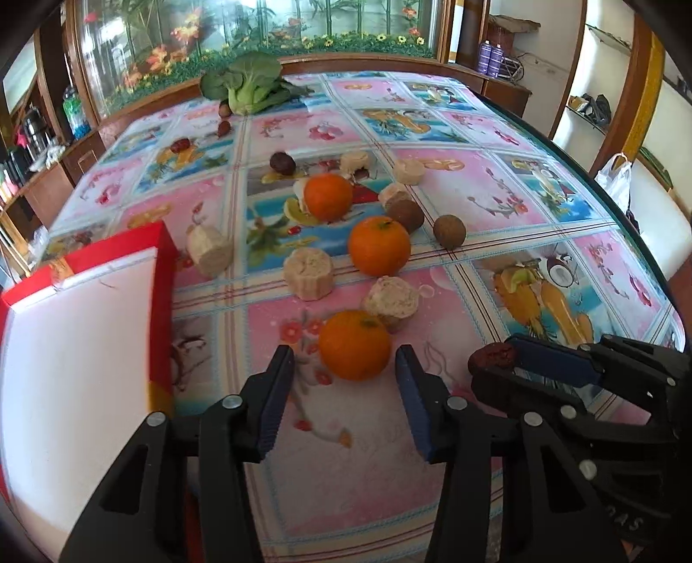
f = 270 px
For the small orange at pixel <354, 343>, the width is 3.0 centimeters.
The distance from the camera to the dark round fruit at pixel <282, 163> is 20.9 centimeters.
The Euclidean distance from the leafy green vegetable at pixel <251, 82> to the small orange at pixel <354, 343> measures 39.0 centimeters.
